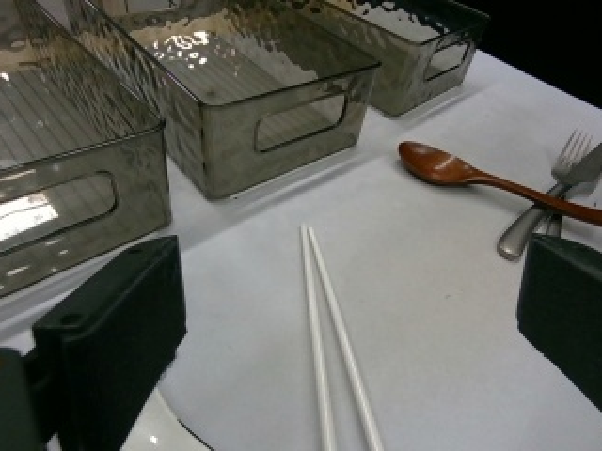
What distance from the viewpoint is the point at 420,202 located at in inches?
12.74

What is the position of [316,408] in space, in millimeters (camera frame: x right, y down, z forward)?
(8, 92, 203)

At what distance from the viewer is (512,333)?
0.812ft

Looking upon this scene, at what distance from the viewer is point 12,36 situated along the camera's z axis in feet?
1.209

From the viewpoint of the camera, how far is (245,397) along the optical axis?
203 millimetres

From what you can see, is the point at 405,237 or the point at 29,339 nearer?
the point at 29,339

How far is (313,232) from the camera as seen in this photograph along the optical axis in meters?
0.286

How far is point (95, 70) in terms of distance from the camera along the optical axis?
0.909 ft

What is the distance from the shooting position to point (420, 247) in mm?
290

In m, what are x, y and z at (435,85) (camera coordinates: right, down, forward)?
(0.143, -0.149, 0.427)

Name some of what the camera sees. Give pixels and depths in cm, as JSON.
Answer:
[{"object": "white chopsticks", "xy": [335, 318], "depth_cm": 23.9}]

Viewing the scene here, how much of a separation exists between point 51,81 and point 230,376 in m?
0.318

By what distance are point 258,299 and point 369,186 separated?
140 mm

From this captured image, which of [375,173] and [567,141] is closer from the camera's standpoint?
[375,173]

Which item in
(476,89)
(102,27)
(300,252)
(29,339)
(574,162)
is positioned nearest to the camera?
(29,339)

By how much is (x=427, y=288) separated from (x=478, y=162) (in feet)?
0.560

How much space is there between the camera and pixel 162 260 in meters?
0.083

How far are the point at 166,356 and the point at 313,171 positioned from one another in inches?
10.19
